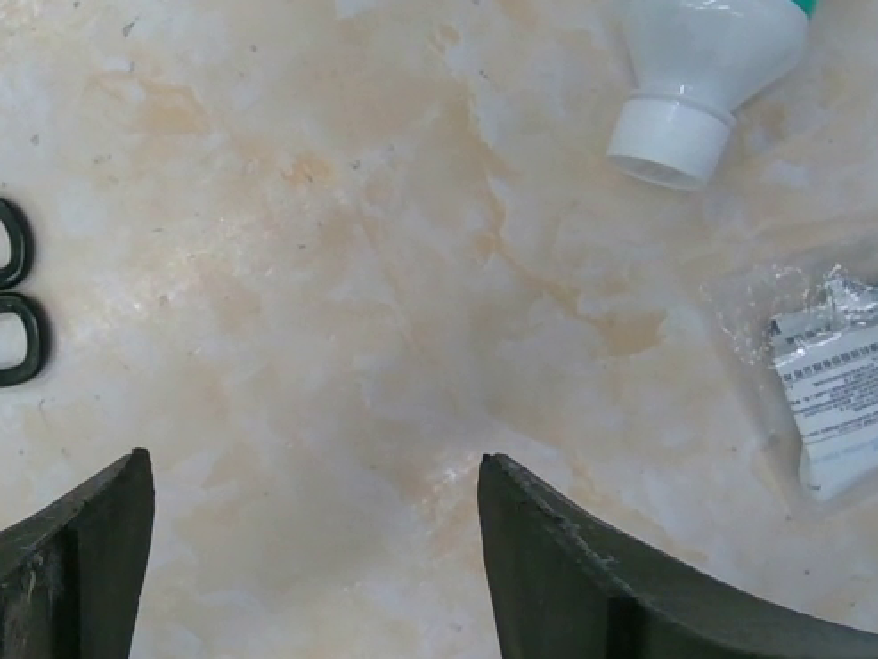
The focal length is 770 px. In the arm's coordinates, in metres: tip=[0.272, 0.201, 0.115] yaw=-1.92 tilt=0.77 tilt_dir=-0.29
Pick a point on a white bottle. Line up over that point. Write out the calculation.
White bottle: at (725, 2)
Where the gripper would land: (336, 397)
Offset right in the image ≈ 0.095 m
Offset up in the image ≈ 0.106 m
Image right, in the arm's axes = (cos(yaw), sin(yaw)) = (cos(-1.92), sin(-1.92)) = (-0.342, -0.940)
Image up, in the arm's axes = (-sin(yaw), cos(yaw)) = (0.940, -0.342)
Move = offset right * image right + offset up * image up = 0.095 * (-0.342, -0.940) + 0.106 * (0.940, -0.342) = (0.067, -0.126) m
Goal = tip + move = (0.272, 0.201) + (0.067, -0.126) = (0.339, 0.075) m
Distance to move = sqrt(0.067^2 + (-0.126)^2) = 0.143 m
Lined up before the move (within 0.02 m)? 0.143 >= 0.02, so no
